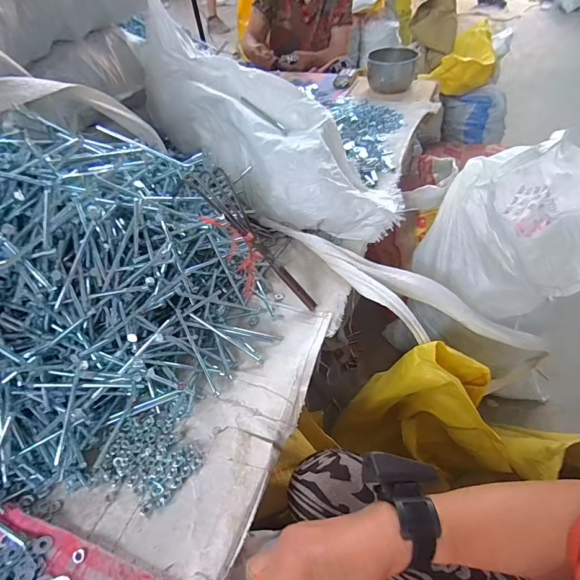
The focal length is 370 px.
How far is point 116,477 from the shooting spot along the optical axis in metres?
0.453

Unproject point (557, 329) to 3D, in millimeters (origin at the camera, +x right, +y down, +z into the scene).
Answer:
(728, 111, 963)

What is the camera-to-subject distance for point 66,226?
497 mm

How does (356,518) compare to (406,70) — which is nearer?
(356,518)

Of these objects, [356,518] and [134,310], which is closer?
[356,518]

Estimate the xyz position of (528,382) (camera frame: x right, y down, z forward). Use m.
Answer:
(0.633, 0.247, 0.927)

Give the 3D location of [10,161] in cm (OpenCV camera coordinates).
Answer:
(-34.3, -15.5, 49.2)

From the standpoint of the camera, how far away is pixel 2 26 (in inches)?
24.83

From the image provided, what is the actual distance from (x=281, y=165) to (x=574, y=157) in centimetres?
58.6

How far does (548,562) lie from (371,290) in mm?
425

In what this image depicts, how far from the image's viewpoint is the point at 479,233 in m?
0.797

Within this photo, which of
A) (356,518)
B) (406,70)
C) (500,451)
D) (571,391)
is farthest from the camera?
(406,70)

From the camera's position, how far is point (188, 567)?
37.4 cm

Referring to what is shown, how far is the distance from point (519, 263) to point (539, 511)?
55.1cm

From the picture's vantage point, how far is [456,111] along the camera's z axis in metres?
1.454

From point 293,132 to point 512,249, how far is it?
488 mm

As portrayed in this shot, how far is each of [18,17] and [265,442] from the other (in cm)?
76.4

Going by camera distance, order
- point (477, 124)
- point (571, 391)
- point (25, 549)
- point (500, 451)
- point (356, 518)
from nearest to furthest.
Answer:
point (356, 518) → point (25, 549) → point (500, 451) → point (571, 391) → point (477, 124)

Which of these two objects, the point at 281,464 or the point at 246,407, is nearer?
the point at 246,407

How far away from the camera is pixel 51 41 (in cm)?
72.4

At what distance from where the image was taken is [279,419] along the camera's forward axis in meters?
0.485

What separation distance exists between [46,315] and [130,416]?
171 millimetres

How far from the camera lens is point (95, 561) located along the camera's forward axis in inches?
15.16
